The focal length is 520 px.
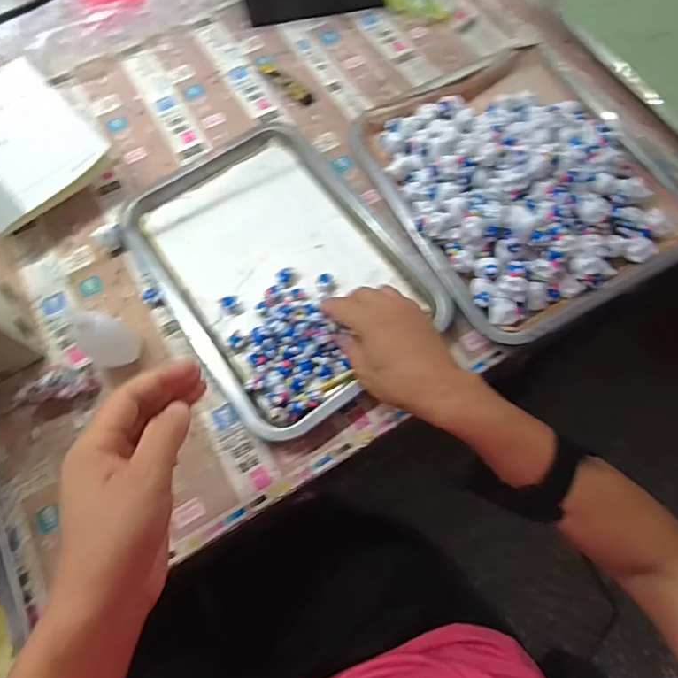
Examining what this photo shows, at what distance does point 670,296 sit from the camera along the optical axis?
117.7cm

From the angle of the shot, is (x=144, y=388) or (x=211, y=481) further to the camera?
(x=211, y=481)

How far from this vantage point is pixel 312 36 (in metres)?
0.648

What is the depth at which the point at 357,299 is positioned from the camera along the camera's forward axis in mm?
433

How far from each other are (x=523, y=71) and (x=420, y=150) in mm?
173

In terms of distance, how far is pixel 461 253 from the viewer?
1.614 ft

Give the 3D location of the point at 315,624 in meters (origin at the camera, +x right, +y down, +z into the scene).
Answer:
(-0.021, 0.275, 0.525)

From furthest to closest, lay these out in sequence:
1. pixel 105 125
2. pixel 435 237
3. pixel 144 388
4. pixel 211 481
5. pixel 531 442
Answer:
pixel 105 125
pixel 435 237
pixel 211 481
pixel 531 442
pixel 144 388

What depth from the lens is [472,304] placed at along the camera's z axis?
1.558ft

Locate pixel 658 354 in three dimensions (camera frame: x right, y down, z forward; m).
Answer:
(0.766, 0.036, 1.208)

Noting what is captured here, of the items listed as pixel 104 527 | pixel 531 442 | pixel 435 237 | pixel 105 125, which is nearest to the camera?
pixel 104 527

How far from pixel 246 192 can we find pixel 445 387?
1.026 ft

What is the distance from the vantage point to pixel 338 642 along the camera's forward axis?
0.516 m

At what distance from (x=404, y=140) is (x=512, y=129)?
11.4 cm

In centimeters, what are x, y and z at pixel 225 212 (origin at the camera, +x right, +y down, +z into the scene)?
(-11.7, -13.3, 54.8)

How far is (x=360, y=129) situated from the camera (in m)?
0.558

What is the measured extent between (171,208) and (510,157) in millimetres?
346

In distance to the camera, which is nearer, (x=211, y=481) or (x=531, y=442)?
(x=531, y=442)

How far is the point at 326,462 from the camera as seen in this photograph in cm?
44.7

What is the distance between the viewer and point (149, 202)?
549mm

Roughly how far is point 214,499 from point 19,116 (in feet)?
1.507

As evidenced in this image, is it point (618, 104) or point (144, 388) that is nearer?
point (144, 388)

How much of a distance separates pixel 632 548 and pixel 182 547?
0.334 metres
